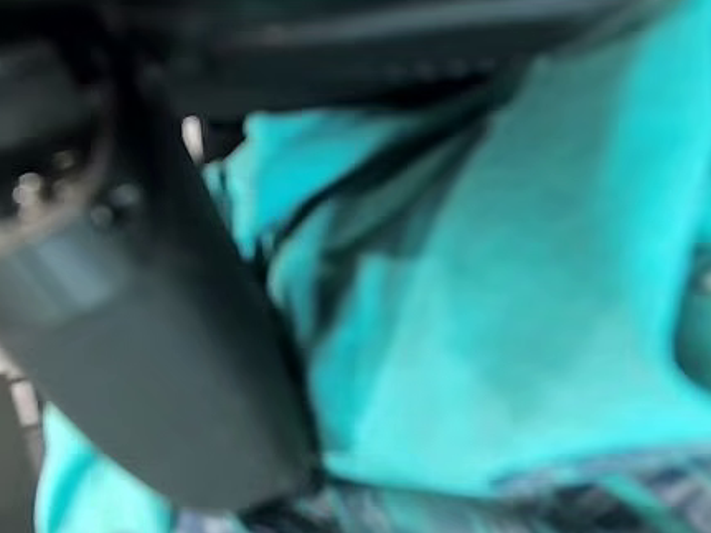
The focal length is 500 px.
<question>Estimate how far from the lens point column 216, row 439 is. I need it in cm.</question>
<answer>7.8</answer>
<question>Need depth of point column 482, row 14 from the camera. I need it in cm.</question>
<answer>6.0</answer>
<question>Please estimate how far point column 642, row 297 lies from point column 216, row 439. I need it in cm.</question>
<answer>6.6</answer>
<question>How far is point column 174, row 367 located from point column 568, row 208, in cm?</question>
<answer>6.5</answer>
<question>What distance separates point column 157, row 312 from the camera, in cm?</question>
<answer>6.3</answer>
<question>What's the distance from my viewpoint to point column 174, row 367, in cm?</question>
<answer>6.8</answer>
